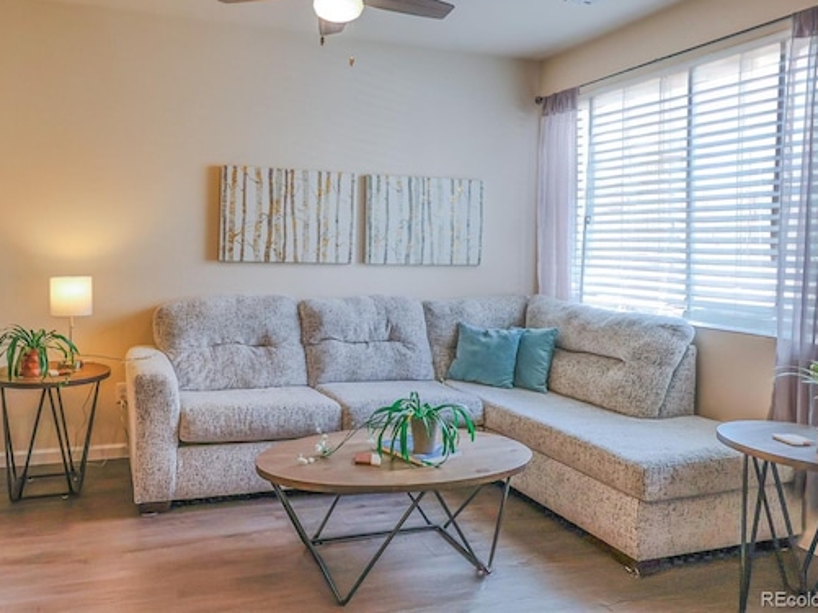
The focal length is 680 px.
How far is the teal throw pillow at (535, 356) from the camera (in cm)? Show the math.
Endpoints: (540, 328), (529, 390)
Actual size ≈ 38.2 cm
Apparent size = √((540 − 529)² + (390 − 328)²) = 63 px
Depth = focal length × actual size ÷ apparent size = 680 × 38.2 ÷ 63 = 412.3 cm
